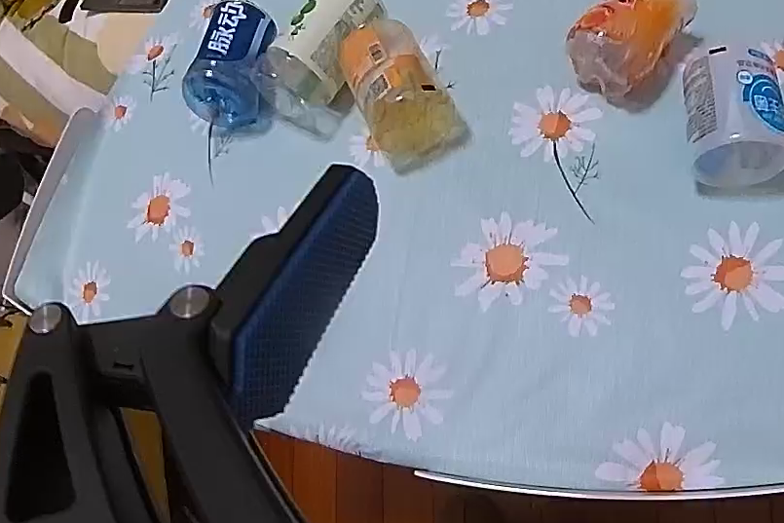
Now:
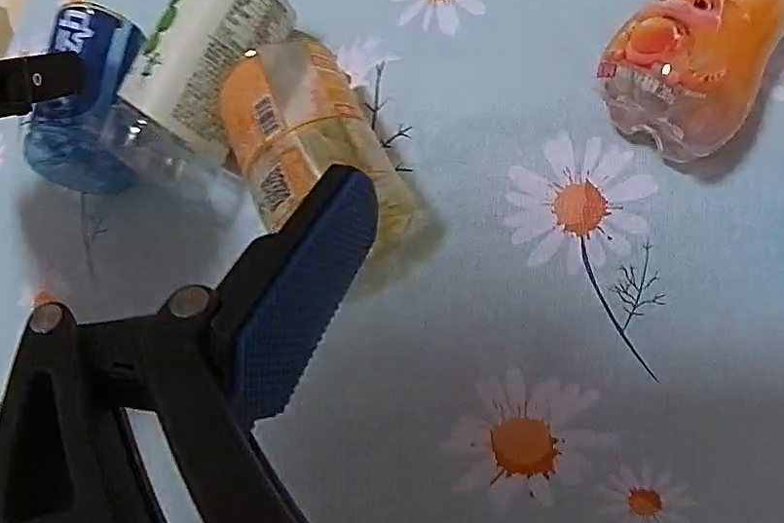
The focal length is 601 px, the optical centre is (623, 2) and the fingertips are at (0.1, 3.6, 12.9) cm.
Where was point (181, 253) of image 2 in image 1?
[286, 166]
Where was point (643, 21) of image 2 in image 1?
[591, 9]
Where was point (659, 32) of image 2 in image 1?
[598, 13]
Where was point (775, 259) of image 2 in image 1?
[673, 156]
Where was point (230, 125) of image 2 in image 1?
[346, 66]
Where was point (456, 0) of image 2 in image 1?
[488, 17]
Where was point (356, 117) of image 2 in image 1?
[427, 62]
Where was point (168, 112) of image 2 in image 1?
[308, 55]
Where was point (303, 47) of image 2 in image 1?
[398, 24]
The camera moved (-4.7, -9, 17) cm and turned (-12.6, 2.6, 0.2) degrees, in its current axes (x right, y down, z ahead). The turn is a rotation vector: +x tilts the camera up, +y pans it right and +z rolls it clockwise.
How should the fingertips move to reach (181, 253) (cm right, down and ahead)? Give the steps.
Match in image 1: (286, 166)
Lens distortion: too large to triangulate
Depth ≈ 21.2 cm
Right of the camera ≈ -21.4 cm
Down from the camera ≈ 12.1 cm
From the fingertips = (right, down, depth) - fingertips = (-21.4, 12.1, 21.2) - (0.1, 3.6, 12.9) = (-21.5, 8.5, 8.3) cm
Between the fingers? no
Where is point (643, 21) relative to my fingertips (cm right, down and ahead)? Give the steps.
Match in image 1: (591, 9)
Lens distortion: small
With the camera's turn undone = (591, 9) rotated by (12.6, -2.6, -0.2) degrees = (562, -125)
Shift in y = -125 - 21 = -146 px
Pixels from centre = -125 - 2 = -127 px
Depth = (focal length × move down - pixels from centre × move ahead) / shift = (601 × (-9) - (-127) × 17) / (-146) = (-5409 - (-2159)) / (-146) = -3250 / (-146) = 22.3 cm
Right of the camera = (x - centre x) × depth / focal length = (643 - 623) × 22.3 / 601 = 0.7 cm
Down from the camera = (y - centre y) × depth / focal length = (21 - 2) × 22.3 / 601 = 0.7 cm
From the fingertips = (right, down, depth) - fingertips = (0.7, 0.7, 22.3) - (0.1, 3.6, 12.9) = (0.6, -2.9, 9.4) cm
Between the fingers? no
